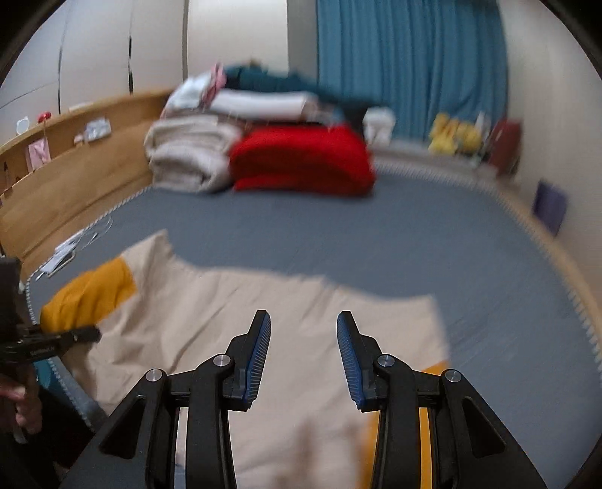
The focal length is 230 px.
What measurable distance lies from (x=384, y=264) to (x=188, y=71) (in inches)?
71.35

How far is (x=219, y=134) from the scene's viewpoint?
874 mm

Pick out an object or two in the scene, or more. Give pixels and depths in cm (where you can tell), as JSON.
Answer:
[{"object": "red blanket", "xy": [301, 158], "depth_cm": 78.4}, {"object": "shirt", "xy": [286, 312]}, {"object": "bed", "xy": [376, 233], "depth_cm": 63.3}]

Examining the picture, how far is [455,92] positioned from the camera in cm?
119.7

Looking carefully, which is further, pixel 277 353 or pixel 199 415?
pixel 277 353

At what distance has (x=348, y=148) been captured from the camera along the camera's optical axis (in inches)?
30.12

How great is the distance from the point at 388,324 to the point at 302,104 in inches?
32.61

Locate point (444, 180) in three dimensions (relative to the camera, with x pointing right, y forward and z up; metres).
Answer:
(0.806, 1.074, 0.421)

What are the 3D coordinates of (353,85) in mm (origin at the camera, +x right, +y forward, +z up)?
(425, 1473, 1377)

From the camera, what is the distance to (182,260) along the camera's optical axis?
1.798 feet

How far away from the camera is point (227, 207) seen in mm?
811

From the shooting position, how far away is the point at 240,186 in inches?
36.92

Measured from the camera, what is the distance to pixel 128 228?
0.71 meters

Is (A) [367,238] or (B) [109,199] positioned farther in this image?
(B) [109,199]

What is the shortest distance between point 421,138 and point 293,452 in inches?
78.82

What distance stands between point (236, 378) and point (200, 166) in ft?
3.29

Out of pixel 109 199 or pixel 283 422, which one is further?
pixel 109 199

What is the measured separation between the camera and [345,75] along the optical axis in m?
1.44
